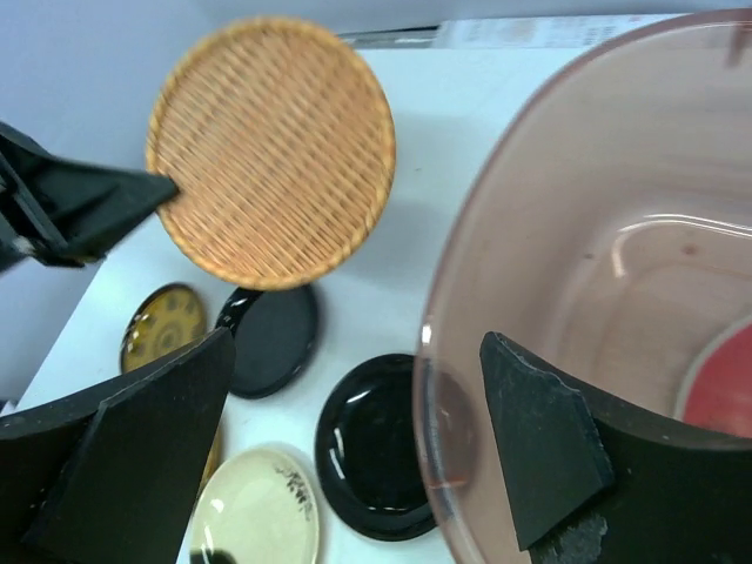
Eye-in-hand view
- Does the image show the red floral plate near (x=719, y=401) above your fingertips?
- no
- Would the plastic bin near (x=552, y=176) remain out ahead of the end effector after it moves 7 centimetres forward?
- yes
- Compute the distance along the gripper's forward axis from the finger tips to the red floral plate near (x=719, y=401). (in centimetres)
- 4.3 centimetres
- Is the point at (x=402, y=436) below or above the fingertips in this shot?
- below
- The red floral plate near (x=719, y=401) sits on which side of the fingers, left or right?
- right
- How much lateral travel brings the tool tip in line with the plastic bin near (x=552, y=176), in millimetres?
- 124 millimetres to the right
